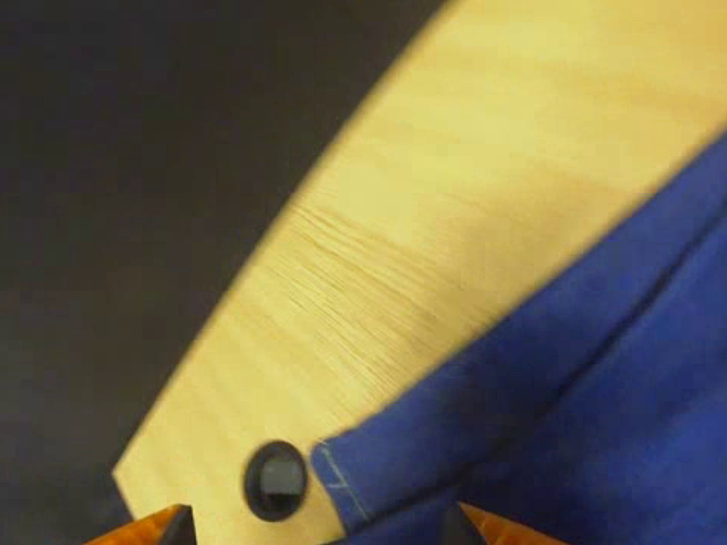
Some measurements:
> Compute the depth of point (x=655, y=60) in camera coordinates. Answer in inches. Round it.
10
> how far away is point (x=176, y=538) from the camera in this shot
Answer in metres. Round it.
0.11
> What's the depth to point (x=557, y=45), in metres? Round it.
0.31
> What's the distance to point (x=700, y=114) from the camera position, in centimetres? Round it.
23
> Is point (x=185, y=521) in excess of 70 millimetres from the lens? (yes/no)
Yes.
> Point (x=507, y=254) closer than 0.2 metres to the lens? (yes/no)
No.
